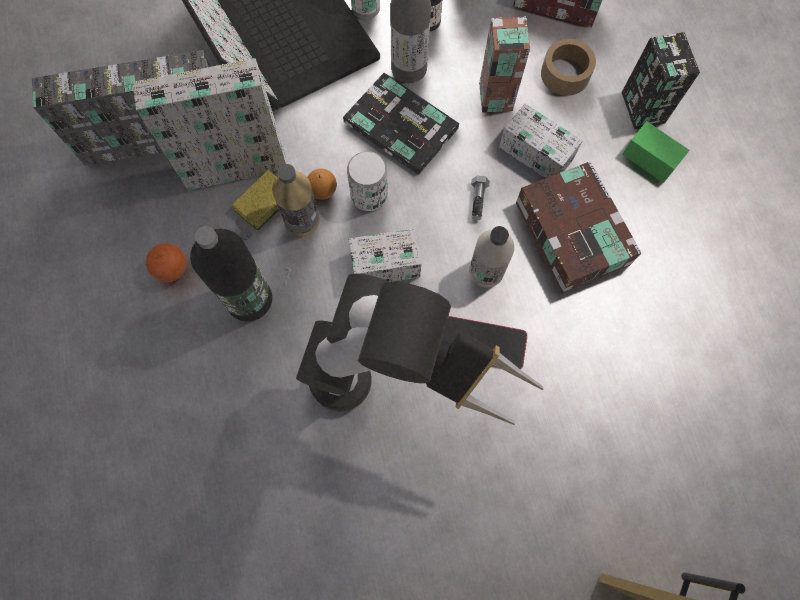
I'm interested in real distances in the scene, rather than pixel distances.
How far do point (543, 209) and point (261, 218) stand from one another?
1.743ft

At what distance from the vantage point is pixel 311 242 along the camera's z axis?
1343 mm

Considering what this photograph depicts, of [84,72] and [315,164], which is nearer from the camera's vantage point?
[84,72]

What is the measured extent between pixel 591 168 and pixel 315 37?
0.64 metres

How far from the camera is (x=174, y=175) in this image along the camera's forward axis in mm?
1385

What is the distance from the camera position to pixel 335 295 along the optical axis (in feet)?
4.30

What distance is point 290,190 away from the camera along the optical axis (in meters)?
1.19

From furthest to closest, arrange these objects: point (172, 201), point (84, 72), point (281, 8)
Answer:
point (281, 8) → point (172, 201) → point (84, 72)

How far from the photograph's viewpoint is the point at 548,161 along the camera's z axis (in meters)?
1.33

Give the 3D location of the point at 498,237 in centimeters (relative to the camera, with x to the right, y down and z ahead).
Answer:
(16.3, -10.3, 115.2)

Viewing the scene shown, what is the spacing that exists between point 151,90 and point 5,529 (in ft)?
2.56

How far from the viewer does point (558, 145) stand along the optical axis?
132.3cm

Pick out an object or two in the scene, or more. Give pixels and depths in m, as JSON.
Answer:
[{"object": "bolt", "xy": [479, 195], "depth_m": 1.346}]

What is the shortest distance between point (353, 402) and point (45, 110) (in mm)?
736

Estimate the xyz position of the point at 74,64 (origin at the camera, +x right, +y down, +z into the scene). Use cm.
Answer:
(-68.2, -49.3, 146.0)

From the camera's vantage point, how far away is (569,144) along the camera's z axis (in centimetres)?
132.4

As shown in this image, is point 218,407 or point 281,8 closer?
point 218,407

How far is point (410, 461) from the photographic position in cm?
122.2
